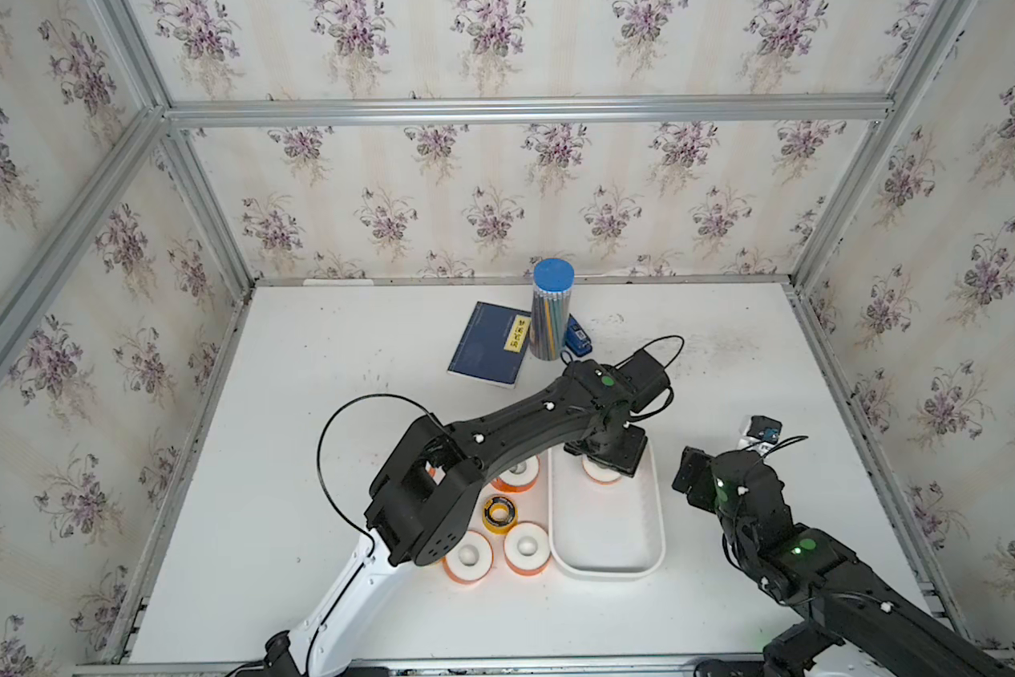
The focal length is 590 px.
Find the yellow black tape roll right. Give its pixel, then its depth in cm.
(499, 515), 89.9 cm
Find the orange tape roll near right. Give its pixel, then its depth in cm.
(526, 543), 87.5 cm
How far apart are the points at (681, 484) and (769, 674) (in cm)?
23.4
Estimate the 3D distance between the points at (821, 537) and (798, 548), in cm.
2.9
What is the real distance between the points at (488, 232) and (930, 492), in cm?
88.7
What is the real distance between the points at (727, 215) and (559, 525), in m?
0.700
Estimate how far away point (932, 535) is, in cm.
92.9
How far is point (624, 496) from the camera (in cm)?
92.0
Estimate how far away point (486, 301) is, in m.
1.199
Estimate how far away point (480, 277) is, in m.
1.267
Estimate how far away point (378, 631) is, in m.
0.855
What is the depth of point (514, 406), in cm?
62.7
